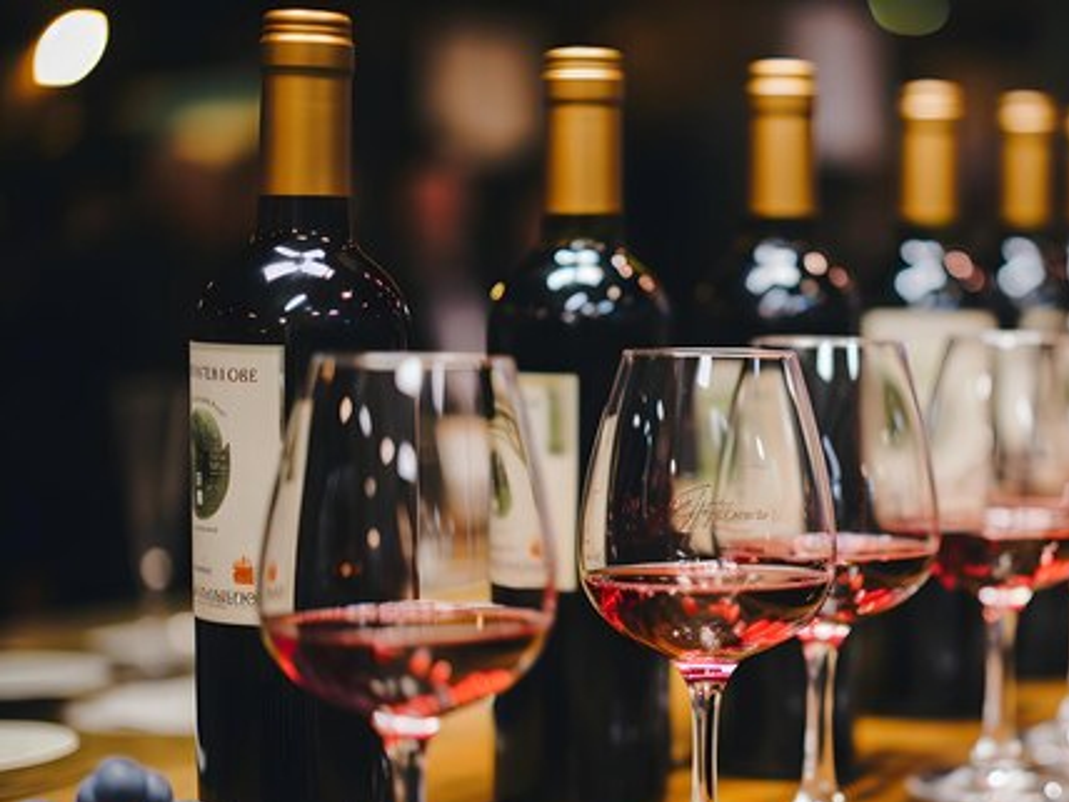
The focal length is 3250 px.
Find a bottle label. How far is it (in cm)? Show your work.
Position in the image: (231, 473)
Edge pixels: (223, 623), (238, 346)
Size in pixels = √((238 − 223)² + (623 − 346)²) = 277 px
Real size ≈ 9.3 cm
Depth = focal length × real size / size in pixels = 3250 × 9.3 / 277 = 109.1 cm
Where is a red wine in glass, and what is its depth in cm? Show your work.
Position in the image: (408, 653)
Edge pixels: (278, 658), (540, 645)
Size in pixels = √((540 − 278)² + (658 − 645)²) = 262 px
Real size ≈ 8.1 cm
Depth = focal length × real size / size in pixels = 3250 × 8.1 / 262 = 100.5 cm
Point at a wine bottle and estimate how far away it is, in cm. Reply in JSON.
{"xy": [570, 378], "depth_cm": 124.8}
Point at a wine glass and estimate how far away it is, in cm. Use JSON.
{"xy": [705, 578], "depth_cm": 112.0}
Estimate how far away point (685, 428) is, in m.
1.119
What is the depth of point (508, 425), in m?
1.012
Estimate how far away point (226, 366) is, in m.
1.090
